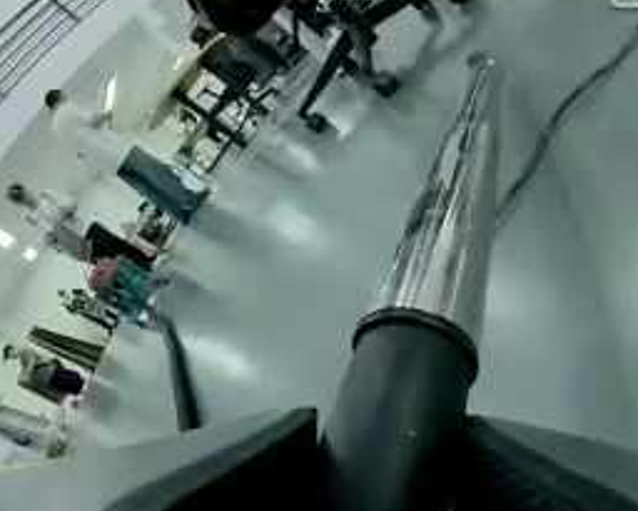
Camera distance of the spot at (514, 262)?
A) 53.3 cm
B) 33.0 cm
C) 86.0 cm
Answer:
B
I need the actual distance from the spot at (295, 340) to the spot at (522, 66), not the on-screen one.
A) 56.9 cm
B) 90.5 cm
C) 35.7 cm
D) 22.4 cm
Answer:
A
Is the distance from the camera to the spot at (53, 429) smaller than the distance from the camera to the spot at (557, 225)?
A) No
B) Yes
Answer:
A
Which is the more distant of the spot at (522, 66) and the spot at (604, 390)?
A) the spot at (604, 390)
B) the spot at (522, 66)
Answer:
B
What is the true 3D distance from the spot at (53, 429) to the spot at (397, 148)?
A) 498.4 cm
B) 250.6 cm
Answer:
A
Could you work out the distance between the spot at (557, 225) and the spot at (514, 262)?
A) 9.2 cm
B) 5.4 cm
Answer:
B
